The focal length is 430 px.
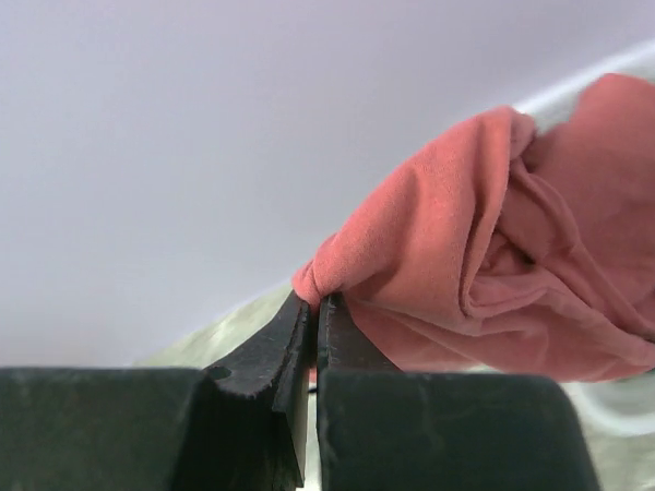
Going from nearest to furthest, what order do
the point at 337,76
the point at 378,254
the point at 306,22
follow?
the point at 378,254
the point at 306,22
the point at 337,76

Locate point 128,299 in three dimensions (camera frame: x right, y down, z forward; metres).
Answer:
(-0.299, 0.081, 0.645)

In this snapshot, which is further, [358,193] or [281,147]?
[358,193]

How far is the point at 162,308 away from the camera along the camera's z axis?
69.0 centimetres

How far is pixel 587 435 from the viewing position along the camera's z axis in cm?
43.7

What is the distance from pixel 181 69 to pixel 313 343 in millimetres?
343

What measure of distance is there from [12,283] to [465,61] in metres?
0.602

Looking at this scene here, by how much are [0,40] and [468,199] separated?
1.190 feet

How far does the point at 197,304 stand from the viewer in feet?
2.316

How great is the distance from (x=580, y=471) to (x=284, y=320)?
0.083 meters

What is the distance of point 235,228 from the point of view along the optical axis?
1.850ft

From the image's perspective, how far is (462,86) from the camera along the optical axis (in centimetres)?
45.3

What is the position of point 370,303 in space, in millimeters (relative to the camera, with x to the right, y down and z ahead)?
(14, 19, 143)

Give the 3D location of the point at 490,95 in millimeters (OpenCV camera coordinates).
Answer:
(183, -168, 474)

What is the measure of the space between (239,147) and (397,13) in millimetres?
201

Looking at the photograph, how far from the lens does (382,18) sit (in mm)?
368

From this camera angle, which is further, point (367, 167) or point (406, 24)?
point (367, 167)

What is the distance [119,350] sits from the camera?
0.778 m

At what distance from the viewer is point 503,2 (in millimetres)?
382

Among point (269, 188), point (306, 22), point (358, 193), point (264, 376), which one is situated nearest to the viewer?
point (264, 376)

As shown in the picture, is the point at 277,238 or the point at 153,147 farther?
the point at 277,238

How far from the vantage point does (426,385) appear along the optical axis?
0.033 m

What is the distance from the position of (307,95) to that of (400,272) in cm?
32.3
